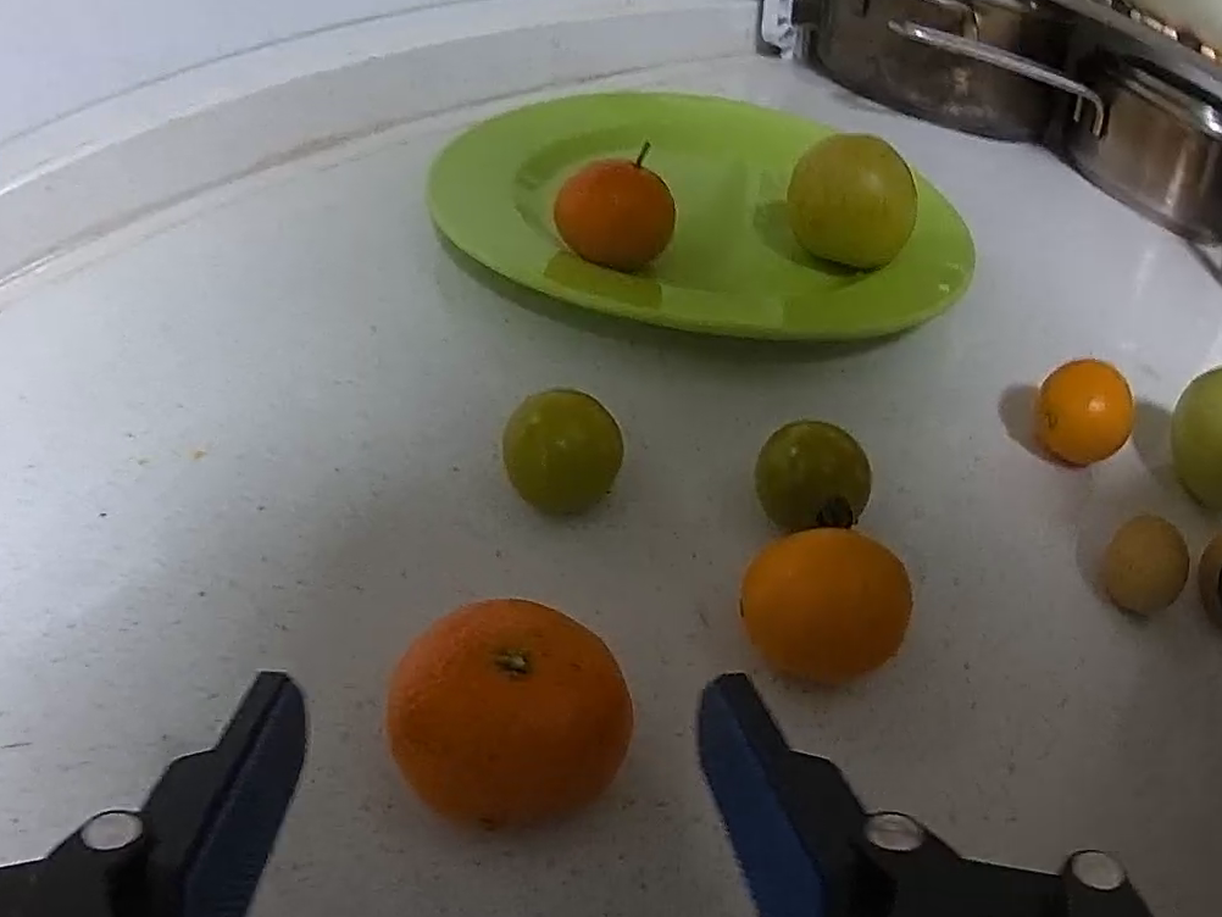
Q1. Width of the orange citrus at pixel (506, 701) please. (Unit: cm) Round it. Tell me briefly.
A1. That'd be about 4 centimetres.

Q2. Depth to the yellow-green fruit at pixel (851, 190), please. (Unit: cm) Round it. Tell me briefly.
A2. It's about 22 centimetres away.

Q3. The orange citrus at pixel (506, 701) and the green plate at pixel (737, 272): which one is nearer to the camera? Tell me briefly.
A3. Looks like the orange citrus.

